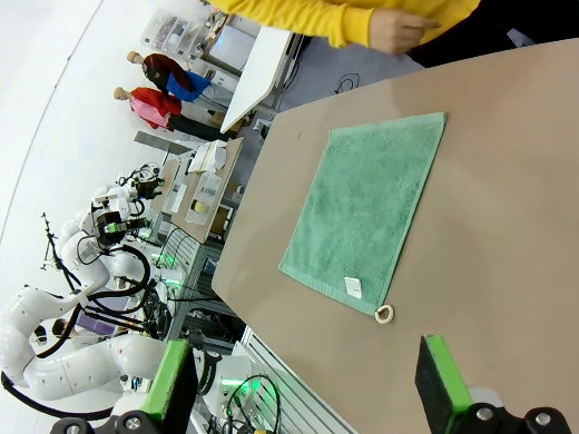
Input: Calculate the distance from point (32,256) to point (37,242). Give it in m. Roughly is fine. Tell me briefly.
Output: I'd say 0.2 metres.
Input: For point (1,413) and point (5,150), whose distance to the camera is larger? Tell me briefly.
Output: It's point (5,150).
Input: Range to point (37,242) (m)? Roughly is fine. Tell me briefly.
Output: Depth: 4.1 metres.
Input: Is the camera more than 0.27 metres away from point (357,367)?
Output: yep
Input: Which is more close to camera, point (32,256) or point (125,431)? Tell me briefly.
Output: That's point (125,431).
